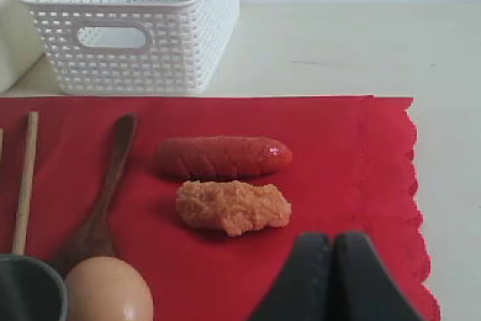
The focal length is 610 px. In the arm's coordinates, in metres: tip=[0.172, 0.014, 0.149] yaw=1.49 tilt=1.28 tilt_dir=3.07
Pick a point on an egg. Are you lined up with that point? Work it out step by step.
Egg: at (106, 305)
Where the gripper would land if lowered straight down: below the image
Offset right in the image ≈ -0.110 m
Offset up in the image ≈ 0.101 m
Image right, in the arm's axes = (cos(yaw), sin(yaw)) = (cos(1.49), sin(1.49)) = (0.081, 0.997)
Image up, in the arm's axes = (-sin(yaw), cos(yaw)) = (-0.997, 0.081)
Move = offset right · image right + offset up · image up = -0.110 · (0.081, 0.997) + 0.101 · (-0.997, 0.081) = (-0.110, -0.101) m
Target = tip + move = (0.172, 0.014) + (-0.110, -0.101) = (0.062, -0.087) m
Distance to move = √((-0.110)² + (-0.101)²) = 0.149 m
Lined up (within 0.02 m)? 0.149 ≥ 0.02, so no
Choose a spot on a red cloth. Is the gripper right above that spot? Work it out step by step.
Red cloth: at (343, 133)
Where the gripper would land if lowered straight down: below the image
Offset right in the image ≈ 0.007 m
Offset up in the image ≈ 0.273 m
Image right, in the arm's axes = (cos(yaw), sin(yaw)) = (cos(1.49), sin(1.49)) = (0.081, 0.997)
Image up, in the arm's axes = (-sin(yaw), cos(yaw)) = (-0.997, 0.081)
Move = offset right · image right + offset up · image up = 0.007 · (0.081, 0.997) + 0.273 · (-0.997, 0.081) = (-0.272, 0.029) m
Target = tip + move = (0.172, 0.014) + (-0.272, 0.029) = (-0.100, 0.043) m
Distance to move = √((-0.272)² + 0.029²) = 0.274 m
Lined up (within 0.02 m)? 0.274 ≥ 0.02, so no
